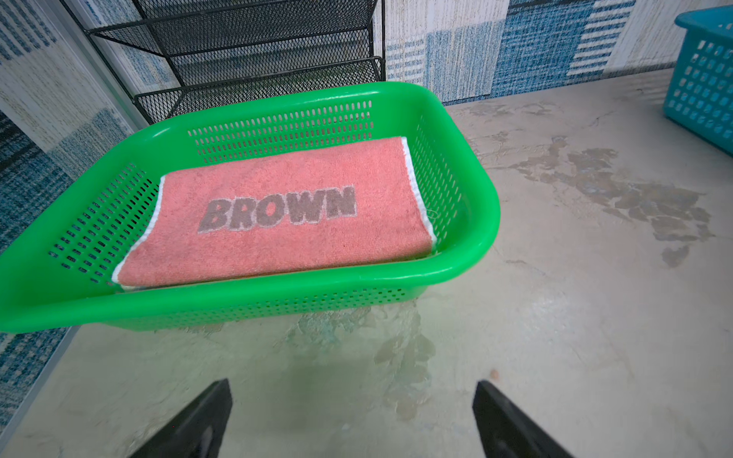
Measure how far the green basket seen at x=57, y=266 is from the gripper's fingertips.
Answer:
27.5 centimeters
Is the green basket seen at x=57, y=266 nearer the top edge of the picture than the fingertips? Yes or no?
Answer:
Yes
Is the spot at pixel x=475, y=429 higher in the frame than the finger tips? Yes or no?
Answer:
No
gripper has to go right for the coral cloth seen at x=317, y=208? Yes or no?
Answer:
No
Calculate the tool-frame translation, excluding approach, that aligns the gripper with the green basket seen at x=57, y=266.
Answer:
24.5 centimeters left and 4.1 centimeters down
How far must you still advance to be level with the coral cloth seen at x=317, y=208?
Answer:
15.4 centimeters
